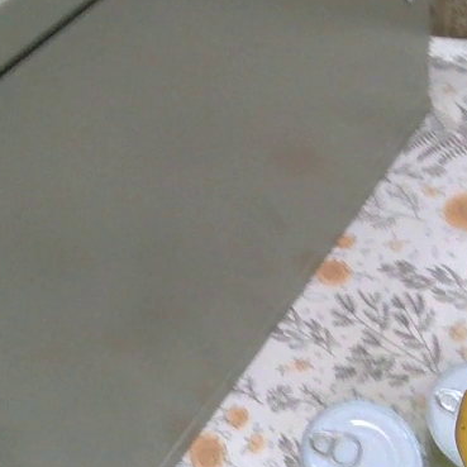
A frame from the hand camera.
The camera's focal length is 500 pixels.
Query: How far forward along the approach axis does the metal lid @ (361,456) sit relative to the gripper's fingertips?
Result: 151 mm
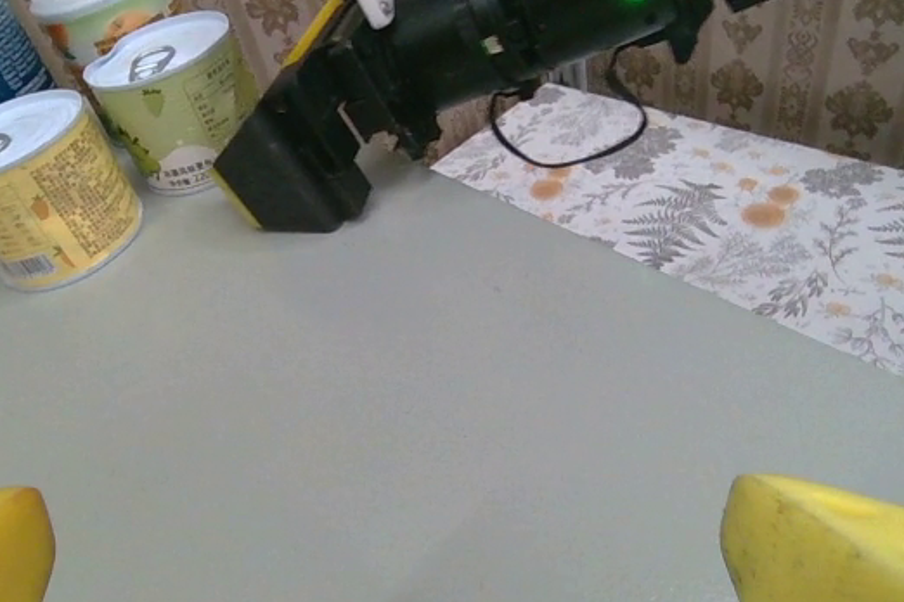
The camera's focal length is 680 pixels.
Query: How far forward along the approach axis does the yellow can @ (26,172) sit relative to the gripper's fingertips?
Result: 194 mm
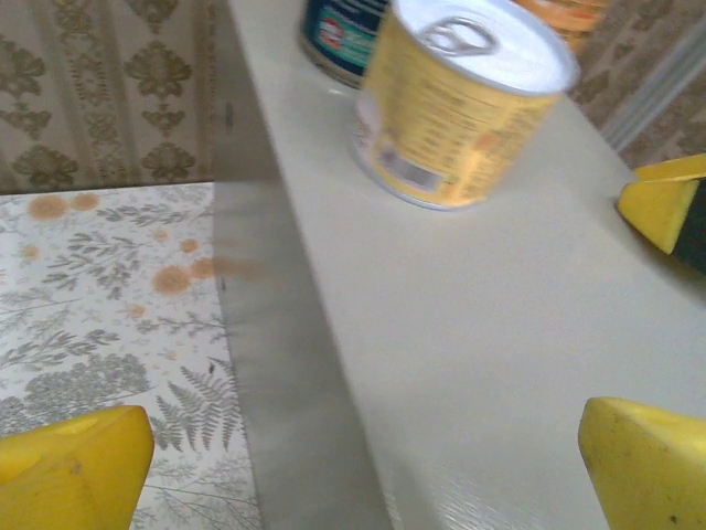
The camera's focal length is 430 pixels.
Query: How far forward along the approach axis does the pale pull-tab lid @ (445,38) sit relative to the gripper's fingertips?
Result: 101 mm
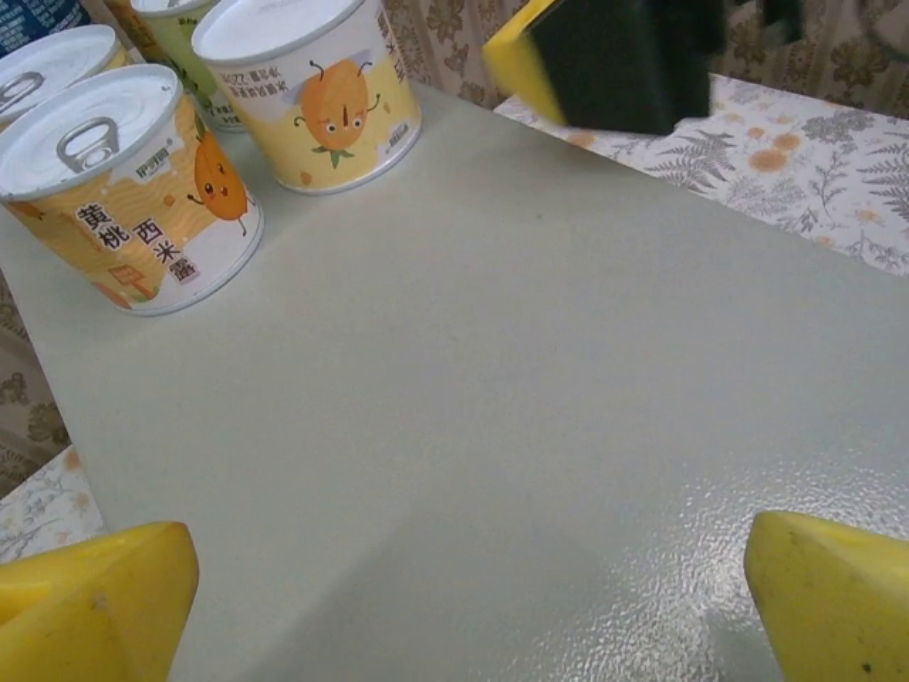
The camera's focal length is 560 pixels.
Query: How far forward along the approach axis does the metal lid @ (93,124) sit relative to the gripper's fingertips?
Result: 137 mm
